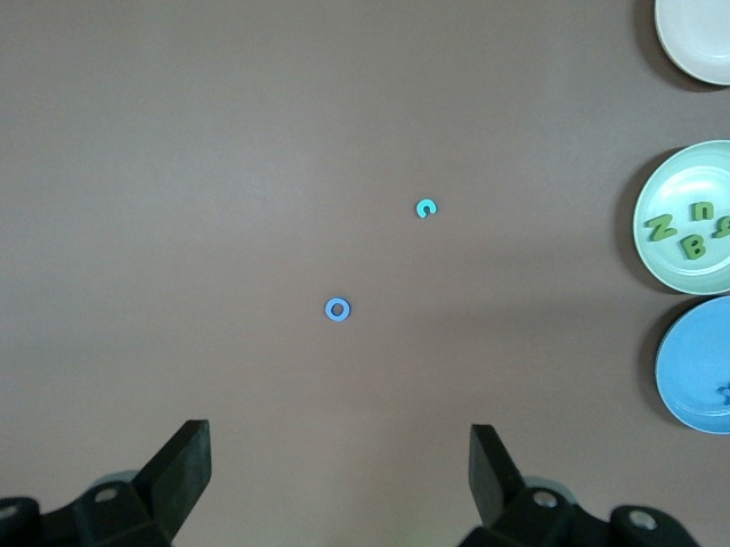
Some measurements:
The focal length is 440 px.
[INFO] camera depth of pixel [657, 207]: 58.4 centimeters
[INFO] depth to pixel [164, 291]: 62.0 centimeters
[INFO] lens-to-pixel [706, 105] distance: 56.9 centimeters
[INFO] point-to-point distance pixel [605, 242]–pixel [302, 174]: 41.9 centimeters
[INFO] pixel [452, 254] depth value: 60.4 centimeters
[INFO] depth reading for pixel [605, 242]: 59.8 centimeters
